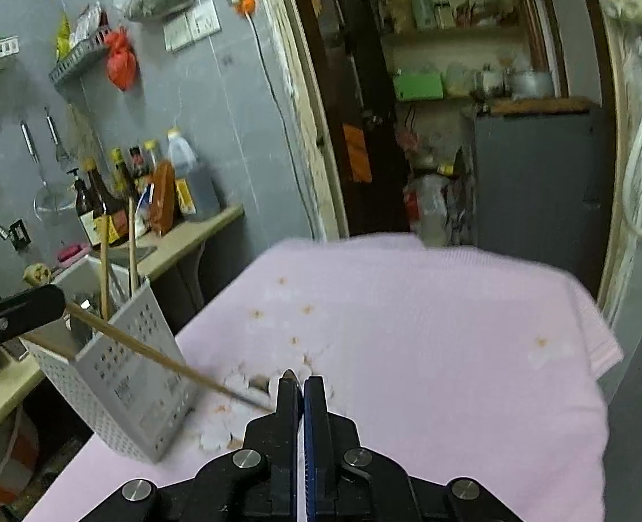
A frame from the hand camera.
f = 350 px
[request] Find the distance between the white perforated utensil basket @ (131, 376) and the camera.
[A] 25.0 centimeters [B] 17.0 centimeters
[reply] A
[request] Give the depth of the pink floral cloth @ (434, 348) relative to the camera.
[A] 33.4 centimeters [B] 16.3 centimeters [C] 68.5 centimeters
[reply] A
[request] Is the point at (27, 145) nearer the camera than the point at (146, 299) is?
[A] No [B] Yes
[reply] A
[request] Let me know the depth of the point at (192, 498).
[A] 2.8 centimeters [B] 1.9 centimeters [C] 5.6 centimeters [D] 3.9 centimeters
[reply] C
